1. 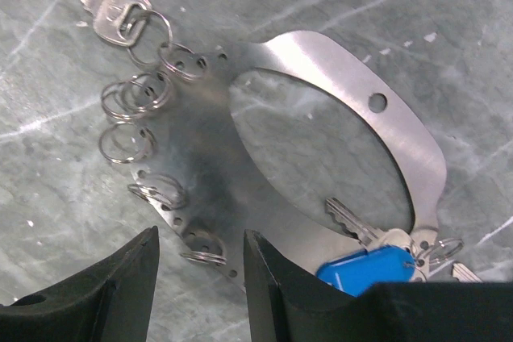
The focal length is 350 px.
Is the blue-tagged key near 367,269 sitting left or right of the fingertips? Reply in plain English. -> Right, I think.
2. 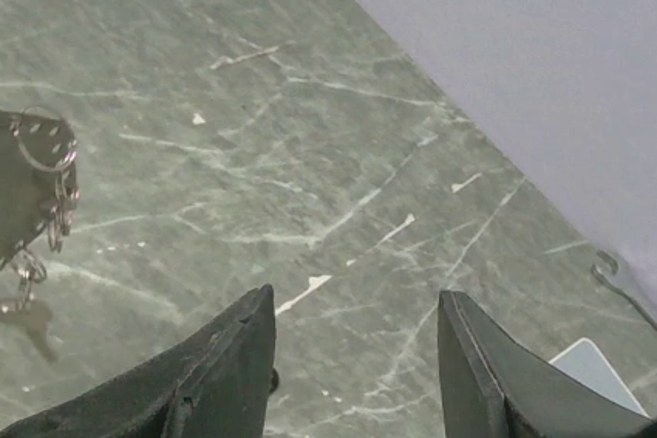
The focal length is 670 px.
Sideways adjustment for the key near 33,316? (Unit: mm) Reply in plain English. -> Looks like 223 mm left.
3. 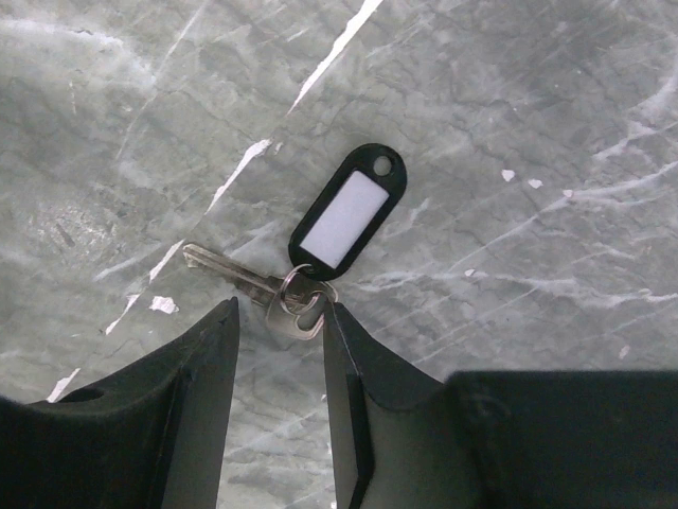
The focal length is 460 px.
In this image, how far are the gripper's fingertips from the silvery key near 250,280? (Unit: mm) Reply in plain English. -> The silvery key near 250,280 is 14 mm away.
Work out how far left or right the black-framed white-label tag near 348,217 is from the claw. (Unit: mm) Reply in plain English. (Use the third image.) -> Approximately 21 mm right.
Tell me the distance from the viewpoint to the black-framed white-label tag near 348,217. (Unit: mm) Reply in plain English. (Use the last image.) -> Depth: 147 mm.
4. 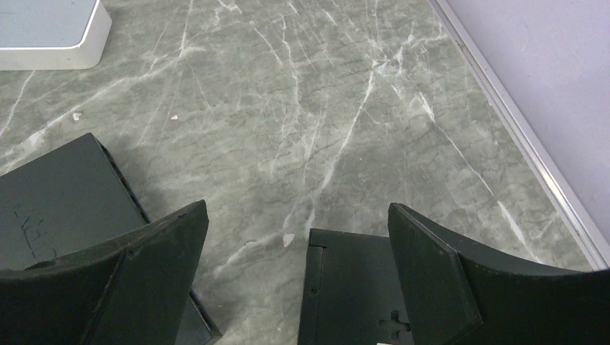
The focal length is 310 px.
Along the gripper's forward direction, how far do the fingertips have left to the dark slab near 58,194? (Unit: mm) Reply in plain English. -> Something like 28 mm.
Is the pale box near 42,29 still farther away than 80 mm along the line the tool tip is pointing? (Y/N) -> Y
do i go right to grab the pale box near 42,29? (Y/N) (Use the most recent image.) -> N
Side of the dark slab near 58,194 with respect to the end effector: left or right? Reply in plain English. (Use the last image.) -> I'd say left.
